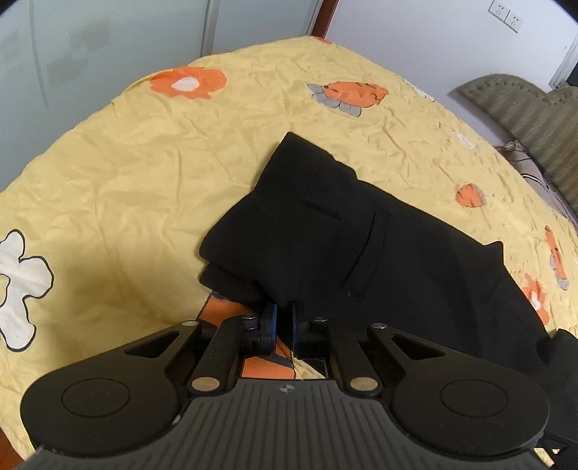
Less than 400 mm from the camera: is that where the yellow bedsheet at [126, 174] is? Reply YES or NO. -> YES
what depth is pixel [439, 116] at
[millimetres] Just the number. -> 513
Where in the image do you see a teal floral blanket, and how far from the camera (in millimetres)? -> Not in this picture
